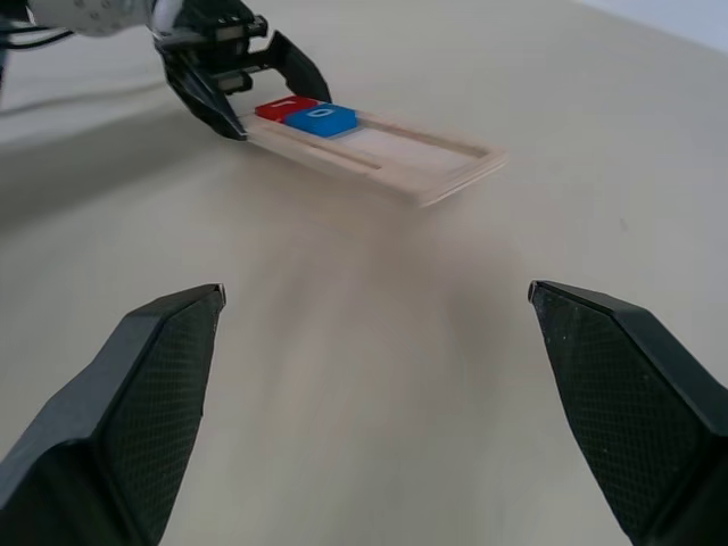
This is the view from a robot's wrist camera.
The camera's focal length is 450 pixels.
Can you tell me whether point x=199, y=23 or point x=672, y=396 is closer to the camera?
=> Point x=672, y=396 is nearer the lens.
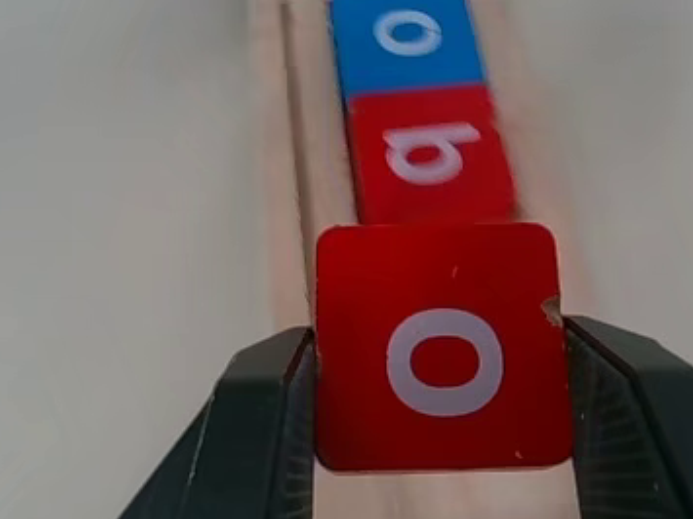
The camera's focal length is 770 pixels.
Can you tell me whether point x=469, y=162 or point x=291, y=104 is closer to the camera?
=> Point x=469, y=162 is nearer the lens.
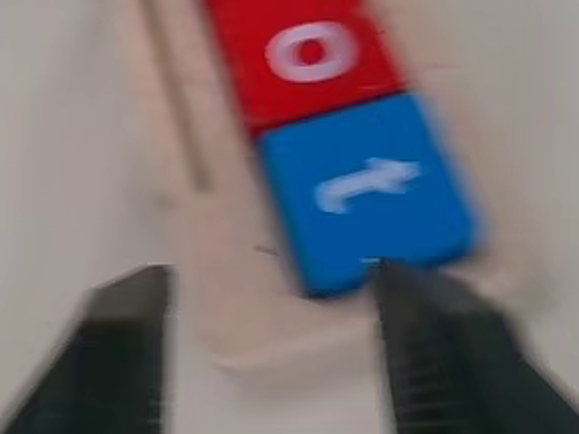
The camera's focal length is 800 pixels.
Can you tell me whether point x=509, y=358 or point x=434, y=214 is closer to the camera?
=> Point x=509, y=358 is nearer the lens.
